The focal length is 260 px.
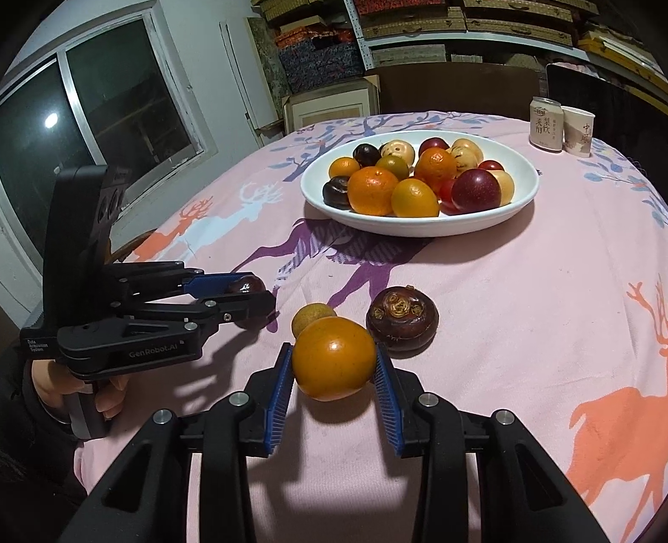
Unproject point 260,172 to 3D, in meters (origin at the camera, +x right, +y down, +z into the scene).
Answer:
(-0.133, -0.180, 0.437)

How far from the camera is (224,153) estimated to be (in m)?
1.300

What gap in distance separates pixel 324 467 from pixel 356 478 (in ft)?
0.057

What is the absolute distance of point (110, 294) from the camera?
13.3 centimetres

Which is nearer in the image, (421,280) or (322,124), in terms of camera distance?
(421,280)

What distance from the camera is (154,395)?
0.156m

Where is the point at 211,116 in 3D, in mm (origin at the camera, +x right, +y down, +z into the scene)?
(-679, -869, 1157)

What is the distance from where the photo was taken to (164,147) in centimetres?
109.6

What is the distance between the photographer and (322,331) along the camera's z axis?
0.351 ft

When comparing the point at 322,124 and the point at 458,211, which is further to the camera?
the point at 322,124

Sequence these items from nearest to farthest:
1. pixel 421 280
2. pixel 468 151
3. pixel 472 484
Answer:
pixel 472 484 < pixel 421 280 < pixel 468 151

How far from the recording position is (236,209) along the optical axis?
0.347 metres

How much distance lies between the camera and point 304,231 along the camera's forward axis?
258mm

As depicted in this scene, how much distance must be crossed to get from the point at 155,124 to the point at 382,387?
1.591 m

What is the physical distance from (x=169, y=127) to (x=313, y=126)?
1019 mm

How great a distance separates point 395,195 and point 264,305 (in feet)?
0.417

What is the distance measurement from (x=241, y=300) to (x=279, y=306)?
0.039 metres

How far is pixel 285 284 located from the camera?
212mm

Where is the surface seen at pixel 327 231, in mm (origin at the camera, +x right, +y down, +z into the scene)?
(-6, -39, 252)

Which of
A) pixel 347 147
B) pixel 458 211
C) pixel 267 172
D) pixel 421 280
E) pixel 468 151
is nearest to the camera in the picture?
pixel 421 280

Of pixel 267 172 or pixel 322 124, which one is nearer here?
pixel 267 172

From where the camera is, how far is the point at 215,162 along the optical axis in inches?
50.40

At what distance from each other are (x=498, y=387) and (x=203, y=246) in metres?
0.328
